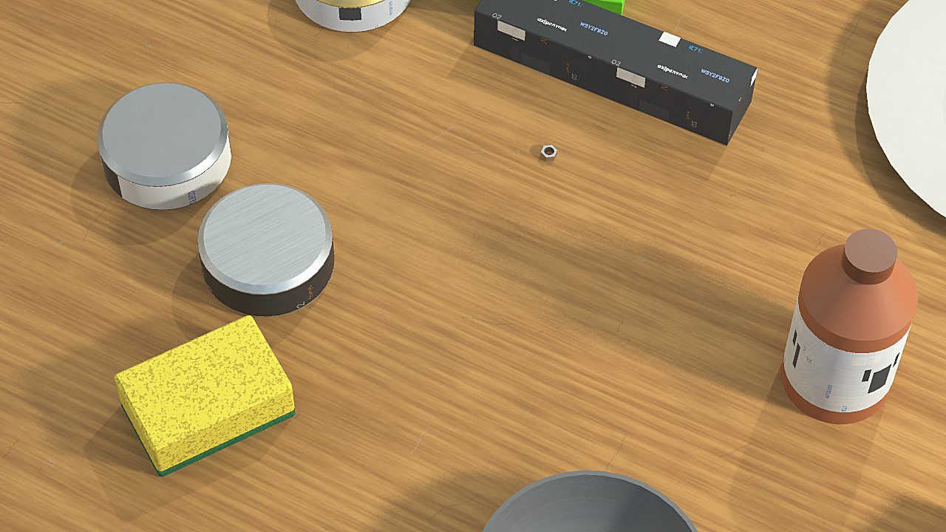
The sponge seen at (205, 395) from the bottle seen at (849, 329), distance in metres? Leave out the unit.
0.38
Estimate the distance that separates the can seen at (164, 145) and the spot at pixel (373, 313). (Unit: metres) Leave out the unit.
0.18
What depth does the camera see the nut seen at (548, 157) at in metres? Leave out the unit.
1.44
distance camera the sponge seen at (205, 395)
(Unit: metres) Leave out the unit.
1.30
